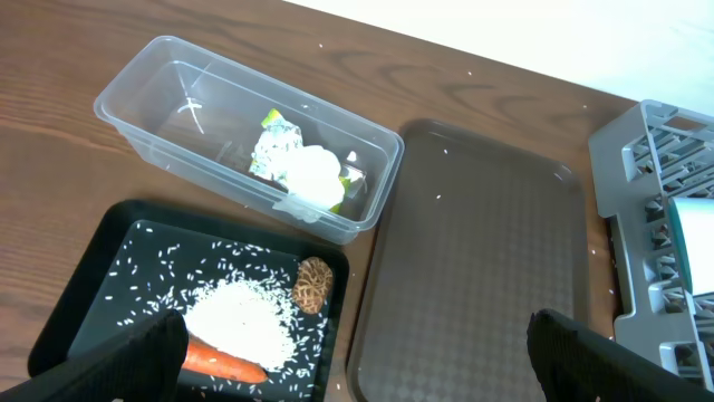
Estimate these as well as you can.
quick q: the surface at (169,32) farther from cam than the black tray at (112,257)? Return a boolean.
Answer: True
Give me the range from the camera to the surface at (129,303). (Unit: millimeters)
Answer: 387 mm
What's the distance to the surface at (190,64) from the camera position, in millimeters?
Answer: 446 mm
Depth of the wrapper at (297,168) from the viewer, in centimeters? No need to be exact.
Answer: 46 cm
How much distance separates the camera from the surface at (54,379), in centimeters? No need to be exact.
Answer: 6 cm
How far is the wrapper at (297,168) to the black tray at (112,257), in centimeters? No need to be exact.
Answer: 23 cm
